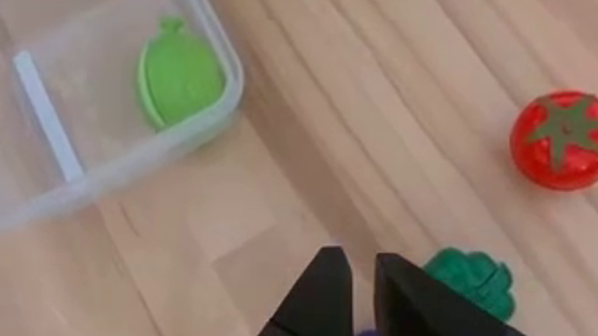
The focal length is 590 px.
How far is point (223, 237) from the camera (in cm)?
35.8
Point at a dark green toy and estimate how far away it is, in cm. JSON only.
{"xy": [470, 271], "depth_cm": 29.0}
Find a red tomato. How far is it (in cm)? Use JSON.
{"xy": [566, 138], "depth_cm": 30.5}
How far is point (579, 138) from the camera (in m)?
0.30
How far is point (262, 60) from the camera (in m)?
0.39
